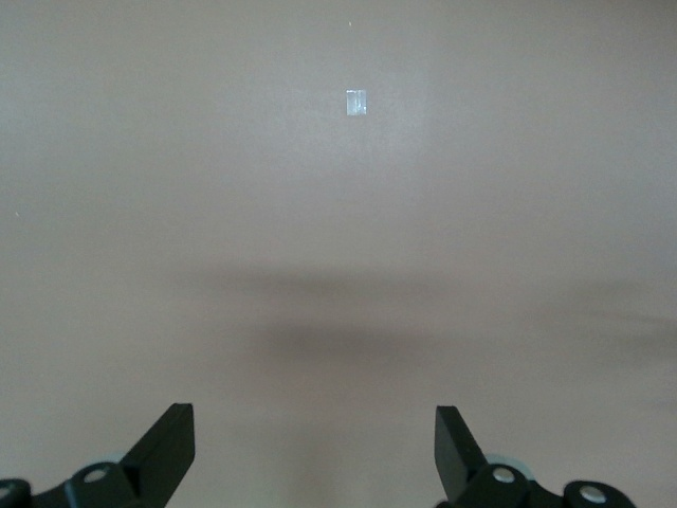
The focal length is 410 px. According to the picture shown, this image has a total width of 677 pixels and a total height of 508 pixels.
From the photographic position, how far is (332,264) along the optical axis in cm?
55.6

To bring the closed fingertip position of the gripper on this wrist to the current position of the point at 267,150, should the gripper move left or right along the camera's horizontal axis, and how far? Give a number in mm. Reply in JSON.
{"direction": "left", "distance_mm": 86}

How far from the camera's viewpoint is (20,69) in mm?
511

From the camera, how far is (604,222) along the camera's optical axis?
0.540 m

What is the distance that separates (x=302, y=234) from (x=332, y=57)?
224 millimetres

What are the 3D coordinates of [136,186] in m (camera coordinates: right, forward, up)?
(-0.270, 0.538, 0.095)

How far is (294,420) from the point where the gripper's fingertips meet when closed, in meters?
0.478

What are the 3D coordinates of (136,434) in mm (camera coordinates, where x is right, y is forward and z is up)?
(-308, 611, -264)

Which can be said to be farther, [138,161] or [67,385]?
[67,385]

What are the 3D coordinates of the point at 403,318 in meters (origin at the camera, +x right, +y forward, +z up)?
(0.086, 0.570, -0.082)

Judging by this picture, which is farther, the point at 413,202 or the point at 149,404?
the point at 149,404

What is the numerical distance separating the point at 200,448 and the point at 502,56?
0.684 meters

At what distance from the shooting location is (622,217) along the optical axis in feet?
1.766

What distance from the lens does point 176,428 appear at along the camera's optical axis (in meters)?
0.135

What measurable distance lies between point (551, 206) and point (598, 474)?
417 mm

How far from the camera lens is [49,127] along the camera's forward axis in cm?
52.4

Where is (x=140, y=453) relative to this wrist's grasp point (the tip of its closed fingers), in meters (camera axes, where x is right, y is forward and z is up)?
(-0.047, -0.049, 0.007)

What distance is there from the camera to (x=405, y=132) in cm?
52.0

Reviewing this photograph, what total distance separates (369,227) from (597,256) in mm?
310

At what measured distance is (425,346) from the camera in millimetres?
578

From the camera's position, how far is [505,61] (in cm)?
50.2

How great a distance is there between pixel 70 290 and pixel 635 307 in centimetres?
78.6

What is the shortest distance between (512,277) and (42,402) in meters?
0.703

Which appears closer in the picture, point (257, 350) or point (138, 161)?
point (138, 161)

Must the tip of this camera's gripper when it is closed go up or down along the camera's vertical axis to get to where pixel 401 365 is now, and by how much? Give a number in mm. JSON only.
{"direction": "down", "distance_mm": 90}
